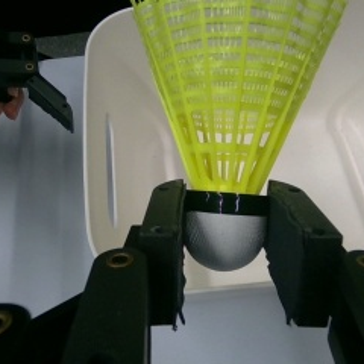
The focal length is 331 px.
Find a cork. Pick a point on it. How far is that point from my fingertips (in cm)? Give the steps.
Where the fingertips would meet: at (217, 201), depth: about 11.2 cm
Cork: at (224, 242), depth: about 9.2 cm
Ahead = object depth - fingertip depth = 9.2 - 11.2 = -2.0 cm
Right of the fingertips: about 0.0 cm
Down from the fingertips: about 1.0 cm
Total distance = sqrt(ahead^2 + right^2 + down^2) = sqrt((-2.0)^2 + 0.0^2 + 1.0^2) = 2.2 cm
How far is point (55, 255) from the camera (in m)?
0.297
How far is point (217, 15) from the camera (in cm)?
8.1
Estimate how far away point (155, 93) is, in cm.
28.6
